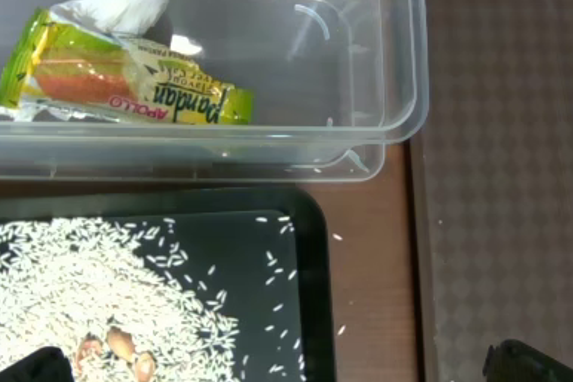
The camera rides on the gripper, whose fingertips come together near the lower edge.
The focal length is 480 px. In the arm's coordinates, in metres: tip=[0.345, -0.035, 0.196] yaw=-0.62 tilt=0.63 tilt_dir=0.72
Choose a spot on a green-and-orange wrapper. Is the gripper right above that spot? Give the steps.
Green-and-orange wrapper: pixel (115, 78)
Going straight down, the gripper lands at: (218, 305)
Offset right in the picture ≈ -0.063 m
Offset up in the picture ≈ 0.127 m
Picture right, in the arm's axes = (cos(yaw), sin(yaw)) = (cos(-0.62), sin(-0.62)) = (0.814, -0.581)
Picture up, in the arm's axes = (-sin(yaw), cos(yaw)) = (0.581, 0.814)
Move = offset right × picture right + offset up × picture up = -0.063 × (0.814, -0.581) + 0.127 × (0.581, 0.814) = (0.023, 0.140) m
Target = tip + move = (0.345, -0.035) + (0.023, 0.140) = (0.368, 0.105) m
Length of the move = √(0.023² + 0.140²) = 0.142 m
Lined up (within 0.02 m)? 0.142 ≥ 0.02, so no
